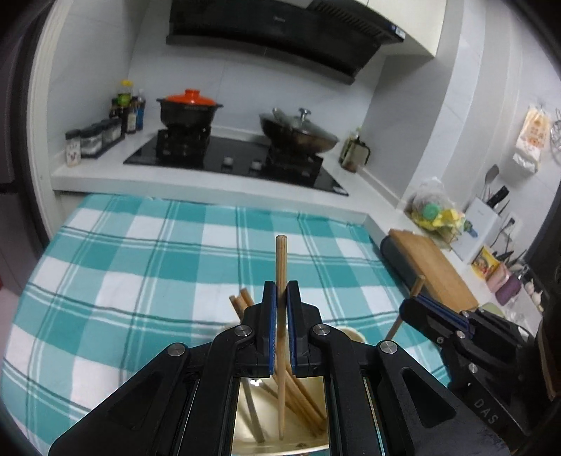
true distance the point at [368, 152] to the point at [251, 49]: 74.1 centimetres.
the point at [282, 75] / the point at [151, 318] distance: 104.7 centimetres.
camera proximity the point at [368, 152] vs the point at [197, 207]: The point at [197, 207].
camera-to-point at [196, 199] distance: 52.1 centimetres.
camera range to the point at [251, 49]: 67.4 centimetres.
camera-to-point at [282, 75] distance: 82.0 centimetres.
